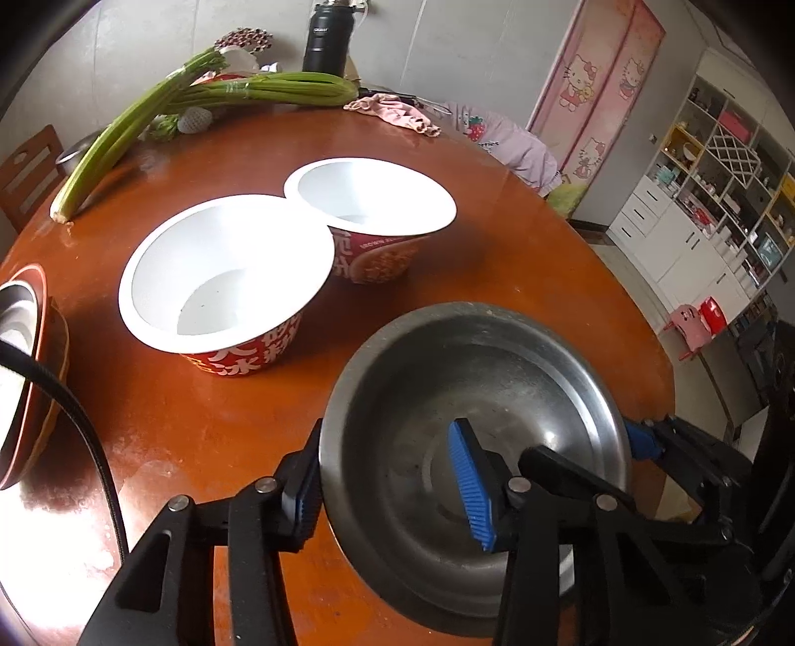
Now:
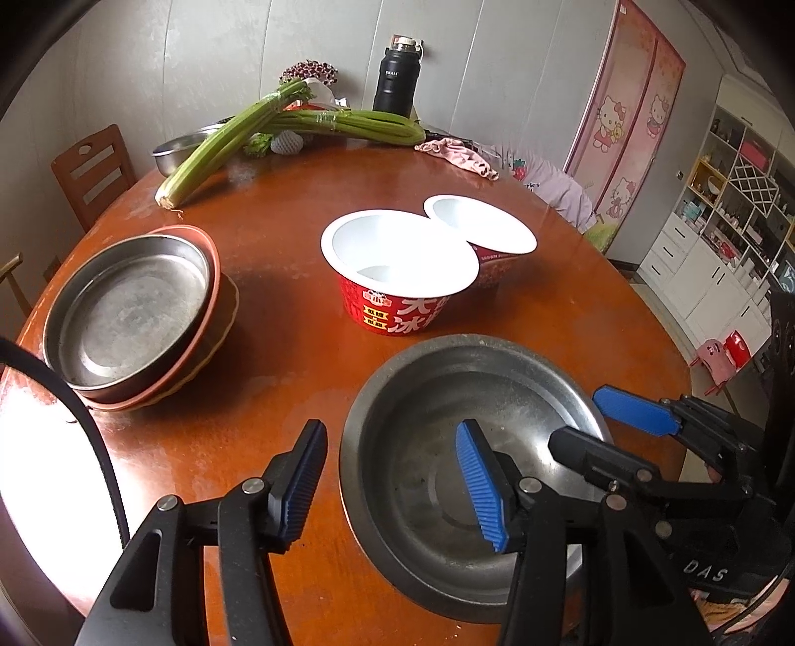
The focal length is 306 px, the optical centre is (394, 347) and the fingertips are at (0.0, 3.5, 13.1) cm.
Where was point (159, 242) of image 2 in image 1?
[15, 289]
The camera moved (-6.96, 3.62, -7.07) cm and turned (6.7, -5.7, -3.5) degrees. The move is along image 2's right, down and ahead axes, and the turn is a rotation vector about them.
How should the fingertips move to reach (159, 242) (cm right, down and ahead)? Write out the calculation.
Match in image 1: (15, 289)
Lens distortion: too large to triangulate
Depth: about 17.5 cm
Right of the camera: about -18.2 cm
Down from the camera: about -8.2 cm
Offset = (right, down, depth) - fingertips = (-18.2, -8.2, 17.5) - (0.0, 3.5, 13.1) = (-18.2, -11.7, 4.4) cm
If I closed now, would that point be between the fingertips? no
